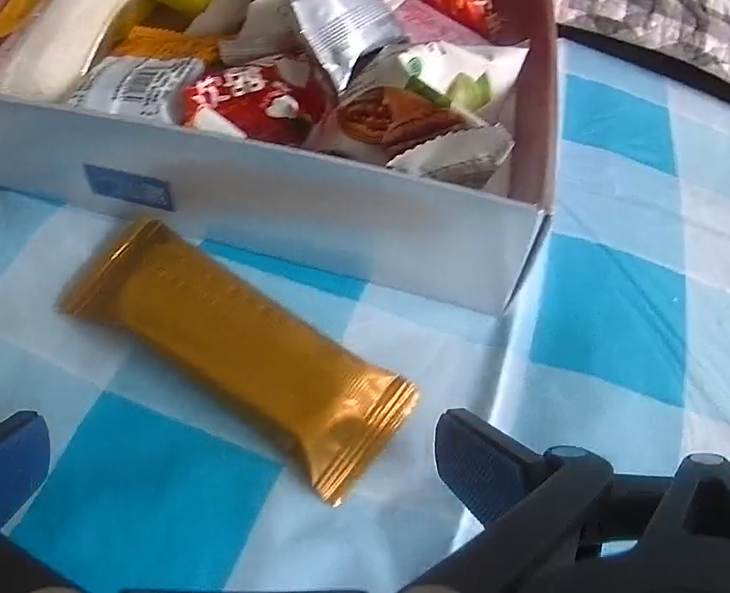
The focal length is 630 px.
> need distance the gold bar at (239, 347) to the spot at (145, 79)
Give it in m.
About 0.101 m.
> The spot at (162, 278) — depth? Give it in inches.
Its depth is about 7.0 in.
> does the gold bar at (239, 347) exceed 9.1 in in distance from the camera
no
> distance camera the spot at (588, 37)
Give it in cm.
Roughly 30.8 cm from the viewpoint.
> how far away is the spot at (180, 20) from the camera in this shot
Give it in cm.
The depth is 25.3 cm.
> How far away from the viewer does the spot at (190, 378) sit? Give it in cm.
About 17.2 cm from the camera.
